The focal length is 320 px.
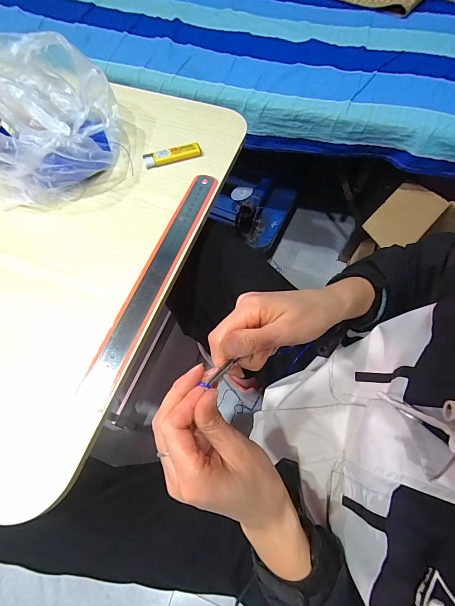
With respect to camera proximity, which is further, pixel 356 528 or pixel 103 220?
pixel 103 220

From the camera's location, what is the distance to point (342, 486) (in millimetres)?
346

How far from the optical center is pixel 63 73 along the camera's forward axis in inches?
17.51

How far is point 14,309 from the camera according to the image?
13.64 inches

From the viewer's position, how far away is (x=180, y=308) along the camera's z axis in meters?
0.50

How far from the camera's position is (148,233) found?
39.8 centimetres

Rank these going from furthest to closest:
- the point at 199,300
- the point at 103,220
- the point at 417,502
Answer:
the point at 199,300, the point at 103,220, the point at 417,502

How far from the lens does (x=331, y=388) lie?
0.38 m

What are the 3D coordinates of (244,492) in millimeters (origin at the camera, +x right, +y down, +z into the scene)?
(11, 121, 203)

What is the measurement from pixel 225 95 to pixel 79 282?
47.6cm

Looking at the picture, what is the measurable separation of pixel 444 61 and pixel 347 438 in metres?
0.71

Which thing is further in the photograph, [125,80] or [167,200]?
[125,80]

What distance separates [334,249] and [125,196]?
0.74m

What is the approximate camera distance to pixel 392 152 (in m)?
0.59

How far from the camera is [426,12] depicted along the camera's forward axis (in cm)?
69.1

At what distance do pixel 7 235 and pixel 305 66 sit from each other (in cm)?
59.0

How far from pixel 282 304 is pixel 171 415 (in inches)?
4.53

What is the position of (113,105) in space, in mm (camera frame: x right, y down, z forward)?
(-152, -263, 422)

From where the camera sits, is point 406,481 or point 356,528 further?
point 356,528

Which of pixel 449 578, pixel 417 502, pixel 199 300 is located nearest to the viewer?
pixel 449 578

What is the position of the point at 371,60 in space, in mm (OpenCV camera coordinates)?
(274, -461, 602)

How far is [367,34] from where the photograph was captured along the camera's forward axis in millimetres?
645

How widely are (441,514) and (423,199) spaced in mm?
597
